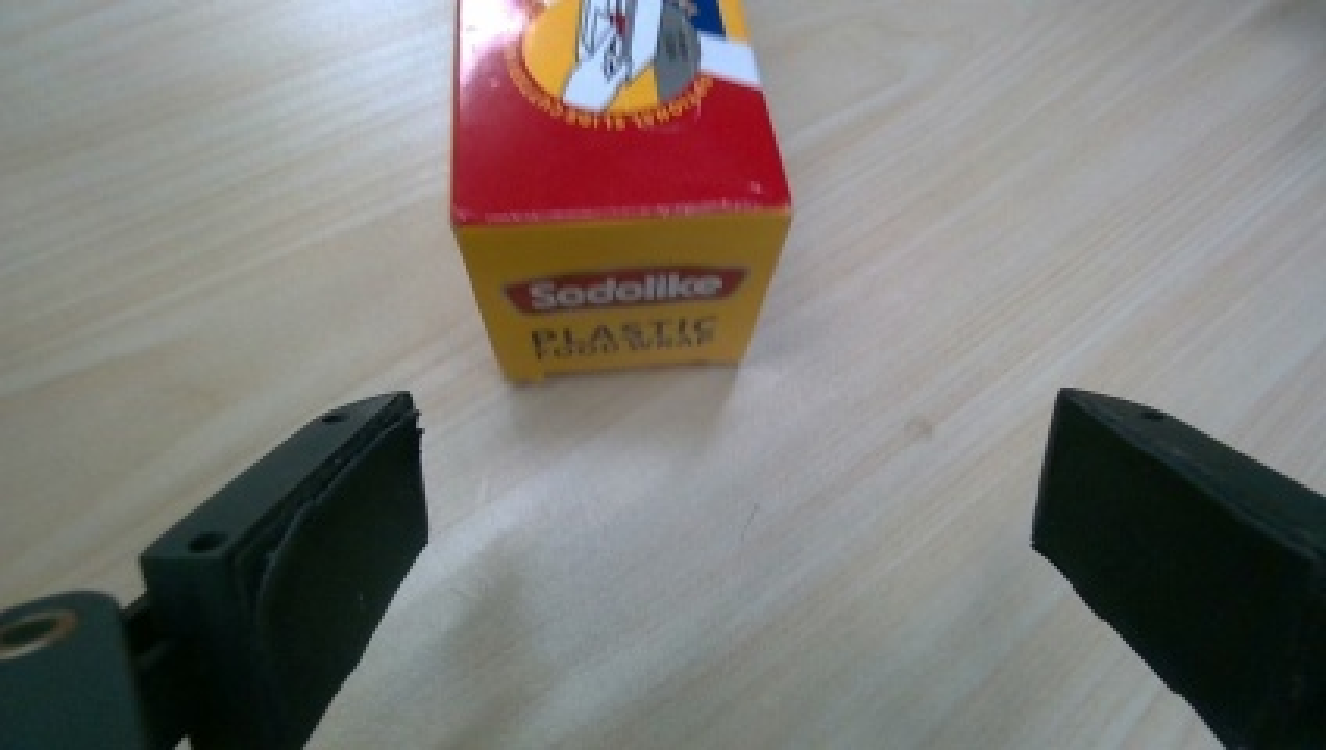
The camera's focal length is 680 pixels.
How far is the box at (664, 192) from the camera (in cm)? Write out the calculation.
True size: about 5.2 cm
Opposite edges: (451, 192), (789, 192)
Size in the image = 789 - 451 = 338 px
Distance from the camera = focal length * true size / size in the image = 680 * 5.2 / 338 = 10.5 cm
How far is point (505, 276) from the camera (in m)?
0.113
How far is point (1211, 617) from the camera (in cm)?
6.7
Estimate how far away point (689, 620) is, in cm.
12.9
